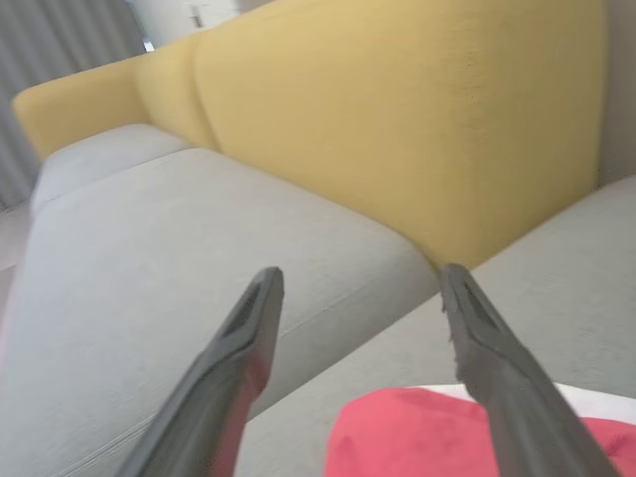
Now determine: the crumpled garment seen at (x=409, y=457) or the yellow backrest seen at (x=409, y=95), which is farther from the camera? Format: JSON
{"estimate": "yellow backrest"}
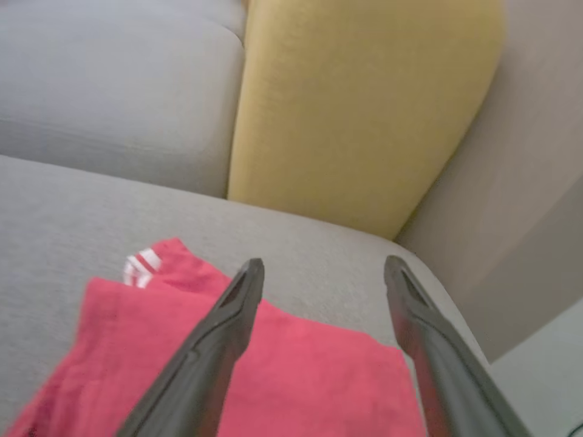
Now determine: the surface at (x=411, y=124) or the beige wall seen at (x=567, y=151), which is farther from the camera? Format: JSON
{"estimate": "surface at (x=411, y=124)"}
